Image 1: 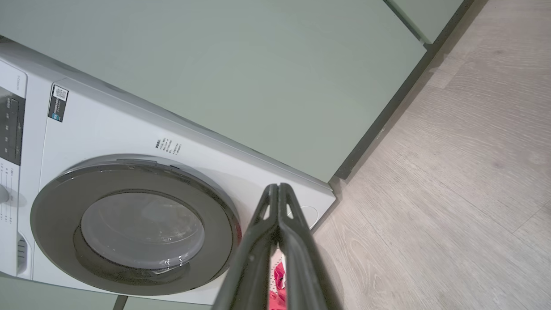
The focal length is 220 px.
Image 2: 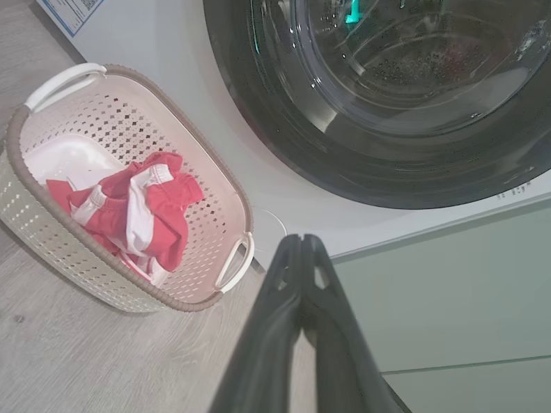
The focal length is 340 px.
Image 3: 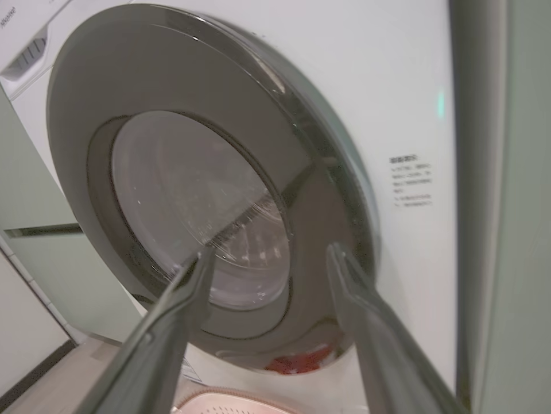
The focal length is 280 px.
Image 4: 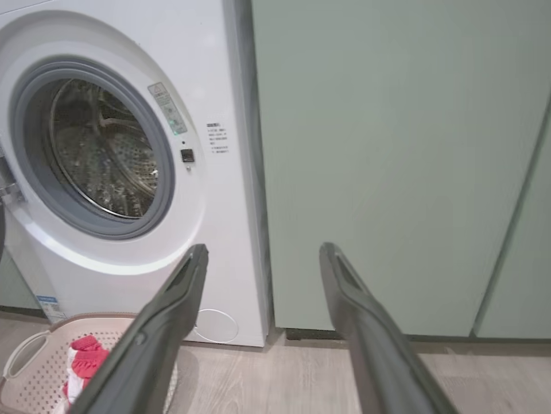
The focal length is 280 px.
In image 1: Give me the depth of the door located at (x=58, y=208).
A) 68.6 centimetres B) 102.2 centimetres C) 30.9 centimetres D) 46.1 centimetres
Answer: D
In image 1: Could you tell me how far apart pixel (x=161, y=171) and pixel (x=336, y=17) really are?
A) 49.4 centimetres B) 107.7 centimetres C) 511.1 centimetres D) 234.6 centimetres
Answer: A
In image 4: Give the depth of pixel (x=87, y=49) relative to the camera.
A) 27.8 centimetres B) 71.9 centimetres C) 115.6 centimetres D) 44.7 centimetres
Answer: D
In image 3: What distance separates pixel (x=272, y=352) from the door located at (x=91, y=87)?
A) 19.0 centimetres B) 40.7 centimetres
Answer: B
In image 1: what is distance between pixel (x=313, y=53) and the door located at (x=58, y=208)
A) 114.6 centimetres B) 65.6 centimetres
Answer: B
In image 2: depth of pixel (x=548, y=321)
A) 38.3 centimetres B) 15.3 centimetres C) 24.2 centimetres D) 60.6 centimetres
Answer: D
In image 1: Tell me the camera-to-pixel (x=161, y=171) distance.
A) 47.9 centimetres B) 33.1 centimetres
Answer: A
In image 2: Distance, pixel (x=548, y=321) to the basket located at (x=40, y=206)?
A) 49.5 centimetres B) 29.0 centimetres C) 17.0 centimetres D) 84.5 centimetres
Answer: D
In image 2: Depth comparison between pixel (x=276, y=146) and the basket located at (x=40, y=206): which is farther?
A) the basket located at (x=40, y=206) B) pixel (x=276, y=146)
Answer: B
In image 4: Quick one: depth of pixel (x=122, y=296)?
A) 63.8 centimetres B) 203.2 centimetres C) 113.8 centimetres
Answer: A
